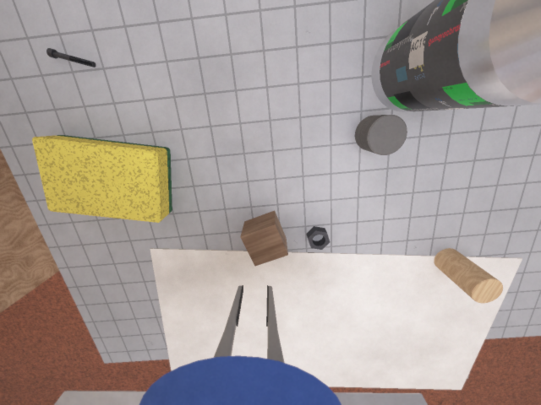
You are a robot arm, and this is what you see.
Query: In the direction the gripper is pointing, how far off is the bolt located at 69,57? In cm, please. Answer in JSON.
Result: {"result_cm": 7.5}
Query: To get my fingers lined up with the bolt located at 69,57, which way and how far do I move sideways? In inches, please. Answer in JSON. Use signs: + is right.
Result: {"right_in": -5.6}
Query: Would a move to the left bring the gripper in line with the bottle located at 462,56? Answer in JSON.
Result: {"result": false}
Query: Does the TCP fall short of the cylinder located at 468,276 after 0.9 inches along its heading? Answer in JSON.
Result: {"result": true}
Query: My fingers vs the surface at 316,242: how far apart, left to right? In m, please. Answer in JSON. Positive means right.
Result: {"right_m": 0.056}
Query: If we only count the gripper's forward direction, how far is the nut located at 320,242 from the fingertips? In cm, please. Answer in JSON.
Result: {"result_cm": 7.5}
